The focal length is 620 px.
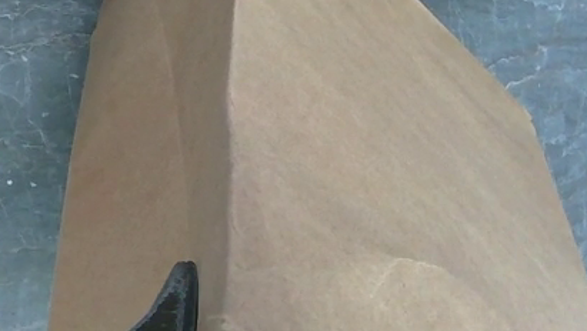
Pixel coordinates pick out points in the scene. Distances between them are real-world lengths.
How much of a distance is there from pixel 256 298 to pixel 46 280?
0.287m

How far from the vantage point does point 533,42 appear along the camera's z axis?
54.1 cm

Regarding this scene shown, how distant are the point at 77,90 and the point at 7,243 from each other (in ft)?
0.331

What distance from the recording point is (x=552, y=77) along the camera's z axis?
55.9cm

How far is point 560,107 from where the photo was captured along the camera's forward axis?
22.45 inches

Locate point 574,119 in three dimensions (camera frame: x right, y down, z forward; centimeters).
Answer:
(24.3, -4.0, 58.3)

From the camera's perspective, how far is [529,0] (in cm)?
53.1

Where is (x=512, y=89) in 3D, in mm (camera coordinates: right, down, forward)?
(175, -61, 536)

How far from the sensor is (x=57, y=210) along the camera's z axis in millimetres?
361

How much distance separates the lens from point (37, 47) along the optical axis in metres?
0.342

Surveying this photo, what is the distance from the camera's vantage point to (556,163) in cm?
57.9

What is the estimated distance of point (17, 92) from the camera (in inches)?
13.37

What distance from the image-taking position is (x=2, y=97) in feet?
1.101

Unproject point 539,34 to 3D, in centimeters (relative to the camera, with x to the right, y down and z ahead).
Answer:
(19.7, -10.6, 54.3)
